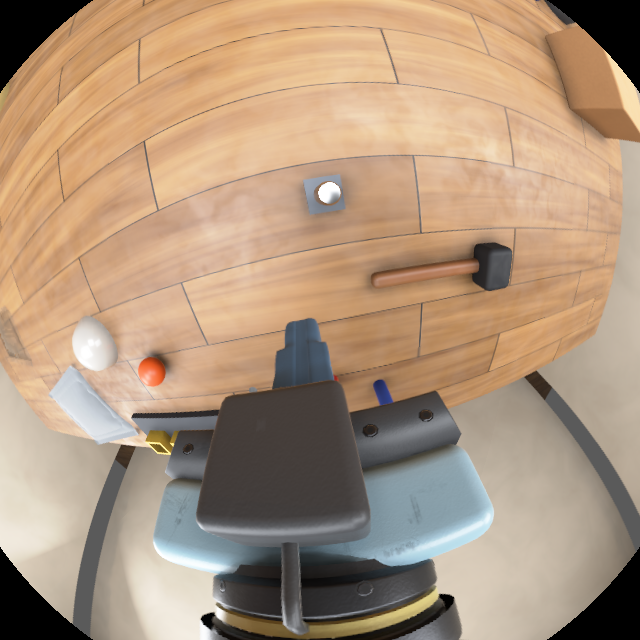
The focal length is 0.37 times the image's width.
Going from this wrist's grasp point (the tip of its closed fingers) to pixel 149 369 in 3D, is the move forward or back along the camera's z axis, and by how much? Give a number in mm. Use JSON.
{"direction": "forward", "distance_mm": 103}

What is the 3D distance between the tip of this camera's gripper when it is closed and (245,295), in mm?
132

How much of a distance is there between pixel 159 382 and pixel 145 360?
37 millimetres

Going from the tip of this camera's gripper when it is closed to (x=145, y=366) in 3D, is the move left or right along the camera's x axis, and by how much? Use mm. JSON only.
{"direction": "left", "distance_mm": 230}

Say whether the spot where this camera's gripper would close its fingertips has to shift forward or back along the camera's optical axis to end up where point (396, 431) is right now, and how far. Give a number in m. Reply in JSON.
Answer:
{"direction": "back", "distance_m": 0.097}

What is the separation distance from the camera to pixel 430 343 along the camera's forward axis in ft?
1.042

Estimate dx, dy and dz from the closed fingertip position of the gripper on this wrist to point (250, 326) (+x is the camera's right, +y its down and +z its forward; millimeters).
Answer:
(-74, -4, 122)

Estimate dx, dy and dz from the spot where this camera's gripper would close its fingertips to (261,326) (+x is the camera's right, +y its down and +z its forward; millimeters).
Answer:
(-61, -4, 123)

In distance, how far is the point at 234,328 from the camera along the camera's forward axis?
279 millimetres

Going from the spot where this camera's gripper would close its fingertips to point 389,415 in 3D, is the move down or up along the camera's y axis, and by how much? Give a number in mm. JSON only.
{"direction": "down", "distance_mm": 18}

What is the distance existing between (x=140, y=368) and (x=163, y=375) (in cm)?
3.6

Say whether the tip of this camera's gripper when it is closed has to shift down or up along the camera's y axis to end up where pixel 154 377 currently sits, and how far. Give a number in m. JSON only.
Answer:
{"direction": "down", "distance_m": 0.068}

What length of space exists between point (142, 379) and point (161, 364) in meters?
0.037

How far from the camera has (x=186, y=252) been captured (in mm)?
227

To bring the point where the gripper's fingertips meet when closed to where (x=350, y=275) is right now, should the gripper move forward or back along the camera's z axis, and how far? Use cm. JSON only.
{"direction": "forward", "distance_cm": 10.2}

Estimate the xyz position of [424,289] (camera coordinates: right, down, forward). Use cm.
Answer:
(13.1, -3.8, 27.5)

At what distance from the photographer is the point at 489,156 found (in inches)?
7.52

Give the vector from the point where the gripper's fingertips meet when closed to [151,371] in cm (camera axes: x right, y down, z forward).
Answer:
(-22.0, 5.9, 10.4)

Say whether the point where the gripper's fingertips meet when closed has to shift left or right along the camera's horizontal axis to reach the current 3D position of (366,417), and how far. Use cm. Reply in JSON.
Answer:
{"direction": "right", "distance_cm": 2.4}

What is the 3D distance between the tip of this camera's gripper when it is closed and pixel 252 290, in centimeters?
12.8
